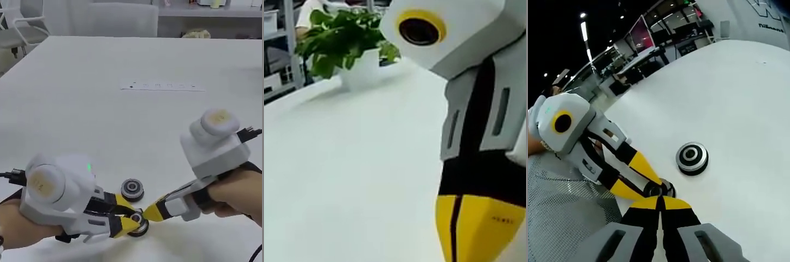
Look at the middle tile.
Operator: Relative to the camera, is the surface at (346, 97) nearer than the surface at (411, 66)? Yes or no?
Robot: yes
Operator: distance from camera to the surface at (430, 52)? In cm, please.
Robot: From the lens, the surface at (430, 52) is about 15 cm away.
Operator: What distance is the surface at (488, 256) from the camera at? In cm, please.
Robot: The depth at the surface at (488, 256) is 10 cm.
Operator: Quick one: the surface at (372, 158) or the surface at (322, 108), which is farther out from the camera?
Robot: Between the surface at (322, 108) and the surface at (372, 158), the one lying at greater depth is the surface at (322, 108).
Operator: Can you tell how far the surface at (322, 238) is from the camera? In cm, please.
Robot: The surface at (322, 238) sits 20 cm from the camera.
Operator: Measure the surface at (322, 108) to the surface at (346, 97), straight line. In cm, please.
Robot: The direct distance between the surface at (322, 108) and the surface at (346, 97) works out to 9 cm.
